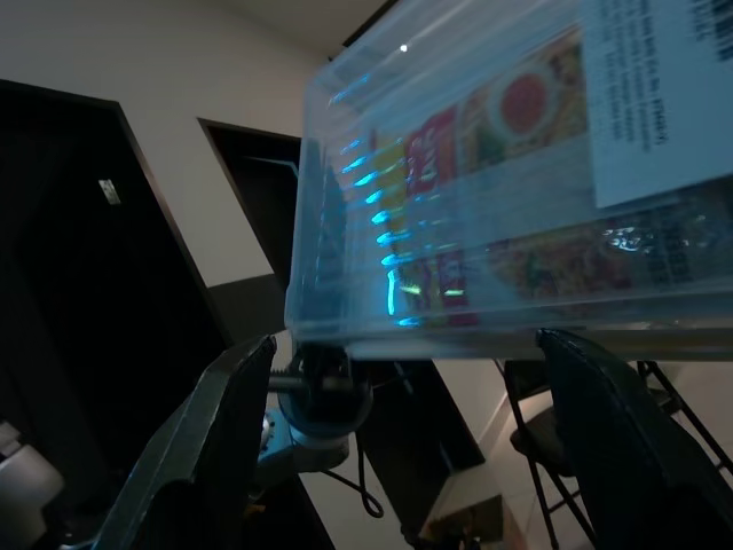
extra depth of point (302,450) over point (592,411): 0.267 meters.
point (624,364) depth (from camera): 0.087 meters.
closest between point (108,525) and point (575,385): Point (108,525).
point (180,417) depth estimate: 0.078 meters.
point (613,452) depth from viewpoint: 0.078 meters.
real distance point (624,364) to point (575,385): 0.010 meters.
